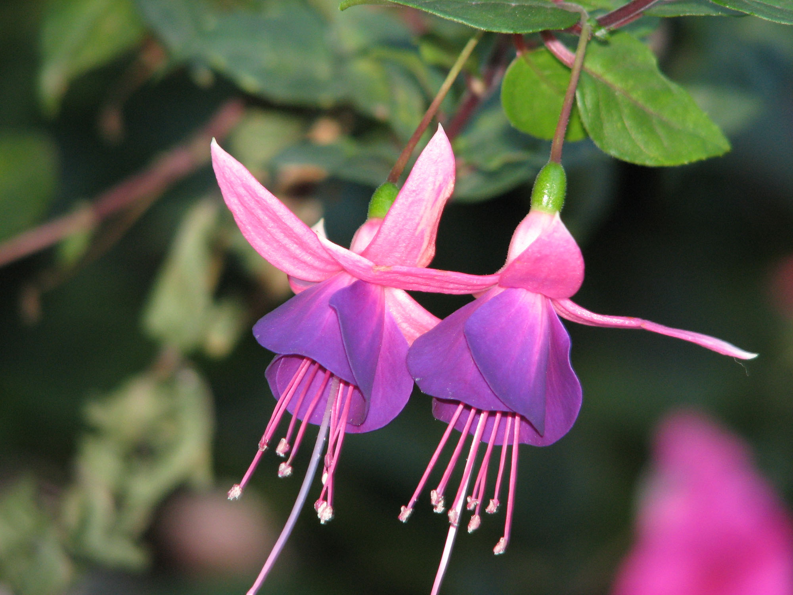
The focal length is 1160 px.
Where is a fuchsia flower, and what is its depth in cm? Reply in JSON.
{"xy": [345, 305], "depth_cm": 17.2}
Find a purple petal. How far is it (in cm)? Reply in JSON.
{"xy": [372, 352], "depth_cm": 17.5}
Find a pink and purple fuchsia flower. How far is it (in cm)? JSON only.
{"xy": [513, 357], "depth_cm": 17.0}
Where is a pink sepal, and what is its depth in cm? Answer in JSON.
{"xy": [646, 324], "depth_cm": 16.7}
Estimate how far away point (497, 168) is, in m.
0.215
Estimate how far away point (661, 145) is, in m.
0.184
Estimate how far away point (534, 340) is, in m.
0.173
